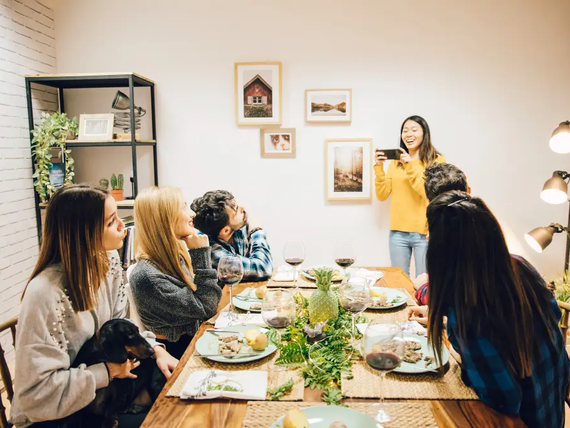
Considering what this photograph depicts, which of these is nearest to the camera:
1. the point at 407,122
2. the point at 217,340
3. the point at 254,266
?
the point at 217,340

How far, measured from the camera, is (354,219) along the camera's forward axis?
363 cm

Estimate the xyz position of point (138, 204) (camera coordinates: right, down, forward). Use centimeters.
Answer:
(-57, -4, 182)

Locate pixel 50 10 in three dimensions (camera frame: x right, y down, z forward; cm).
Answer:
(-176, -152, 351)

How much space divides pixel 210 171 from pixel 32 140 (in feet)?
4.07

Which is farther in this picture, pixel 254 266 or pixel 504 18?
pixel 504 18

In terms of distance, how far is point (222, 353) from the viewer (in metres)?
1.36

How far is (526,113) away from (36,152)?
3535mm

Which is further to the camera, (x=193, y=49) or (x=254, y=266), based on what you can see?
(x=193, y=49)

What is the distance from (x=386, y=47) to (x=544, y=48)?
44.9 inches

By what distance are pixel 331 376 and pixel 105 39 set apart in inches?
129

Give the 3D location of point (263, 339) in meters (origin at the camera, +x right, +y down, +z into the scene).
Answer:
(-0.07, 0.37, 1.39)

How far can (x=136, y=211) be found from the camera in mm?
1820

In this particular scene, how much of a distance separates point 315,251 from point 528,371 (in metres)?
2.59

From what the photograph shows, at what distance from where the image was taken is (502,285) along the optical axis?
43.6 inches

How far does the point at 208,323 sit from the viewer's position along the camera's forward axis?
166 cm

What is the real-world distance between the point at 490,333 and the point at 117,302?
4.10ft

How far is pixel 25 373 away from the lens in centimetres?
119

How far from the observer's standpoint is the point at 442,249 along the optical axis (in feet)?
3.74

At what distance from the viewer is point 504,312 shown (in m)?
1.09

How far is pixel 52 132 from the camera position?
328 centimetres

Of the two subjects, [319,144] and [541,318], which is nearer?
[541,318]

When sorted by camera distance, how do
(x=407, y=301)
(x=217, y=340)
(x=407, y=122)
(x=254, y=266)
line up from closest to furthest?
1. (x=217, y=340)
2. (x=407, y=301)
3. (x=254, y=266)
4. (x=407, y=122)
